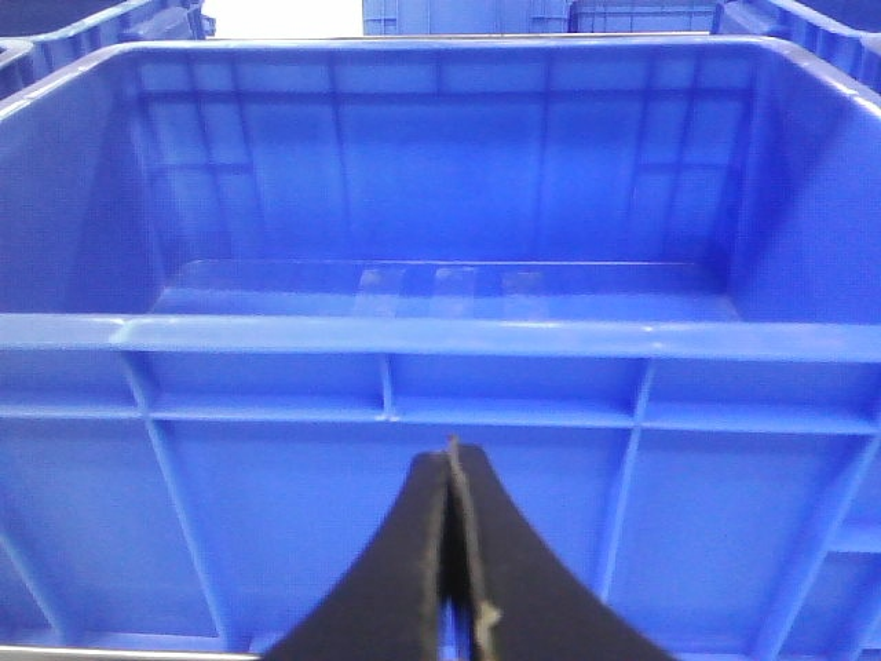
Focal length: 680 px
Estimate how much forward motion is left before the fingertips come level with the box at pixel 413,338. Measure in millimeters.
59 millimeters
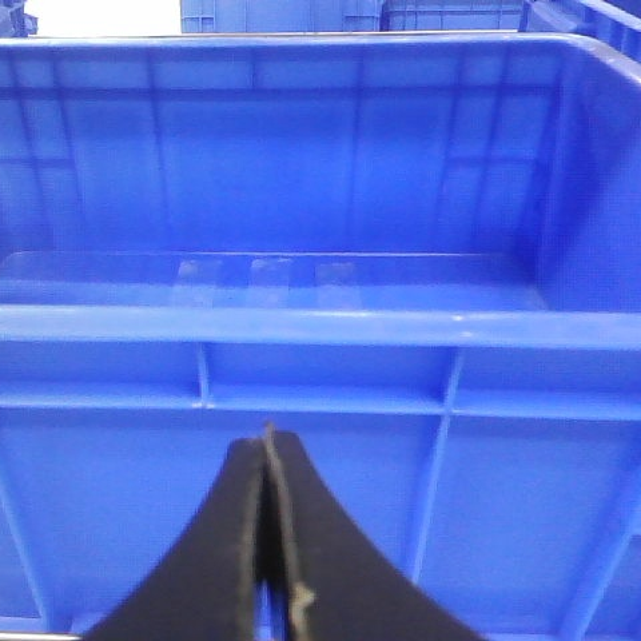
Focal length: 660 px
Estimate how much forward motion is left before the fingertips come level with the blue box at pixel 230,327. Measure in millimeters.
59 millimeters
